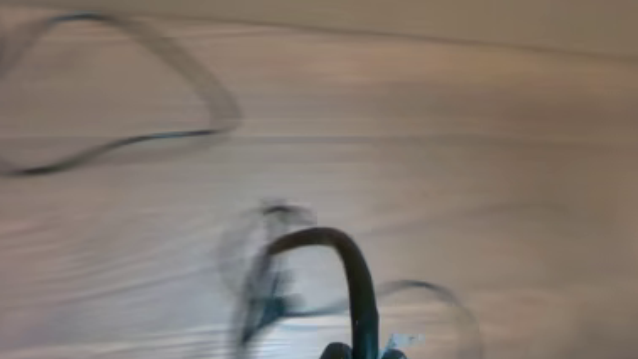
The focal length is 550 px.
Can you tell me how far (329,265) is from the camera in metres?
0.608

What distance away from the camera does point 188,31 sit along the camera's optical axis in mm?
686

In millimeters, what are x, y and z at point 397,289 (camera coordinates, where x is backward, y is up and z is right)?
(-618, -124, 90)

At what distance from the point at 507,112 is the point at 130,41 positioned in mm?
507

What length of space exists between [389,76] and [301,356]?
0.384 m

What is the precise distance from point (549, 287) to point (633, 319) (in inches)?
5.24

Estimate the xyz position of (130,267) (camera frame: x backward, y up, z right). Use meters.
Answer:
(-0.556, -0.086, -0.182)

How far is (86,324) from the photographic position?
52.5 centimetres

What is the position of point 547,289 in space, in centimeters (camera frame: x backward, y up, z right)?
(-66.9, -13.9, 29.0)

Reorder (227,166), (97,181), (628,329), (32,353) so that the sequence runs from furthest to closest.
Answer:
(628,329)
(227,166)
(97,181)
(32,353)

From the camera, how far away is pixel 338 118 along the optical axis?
0.691m

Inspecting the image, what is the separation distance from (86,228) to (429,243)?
14.64 inches

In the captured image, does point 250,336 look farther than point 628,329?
No

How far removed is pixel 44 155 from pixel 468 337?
0.492 metres

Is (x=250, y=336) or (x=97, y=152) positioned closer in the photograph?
(x=250, y=336)

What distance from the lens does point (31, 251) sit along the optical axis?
539 mm

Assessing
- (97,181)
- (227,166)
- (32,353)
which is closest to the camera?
(32,353)

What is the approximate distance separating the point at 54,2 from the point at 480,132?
0.546m

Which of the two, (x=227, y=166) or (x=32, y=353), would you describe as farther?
(x=227, y=166)

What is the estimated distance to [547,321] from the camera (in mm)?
650

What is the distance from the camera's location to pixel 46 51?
0.627 m

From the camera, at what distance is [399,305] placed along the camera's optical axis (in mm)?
610

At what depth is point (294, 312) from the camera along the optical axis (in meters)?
0.577
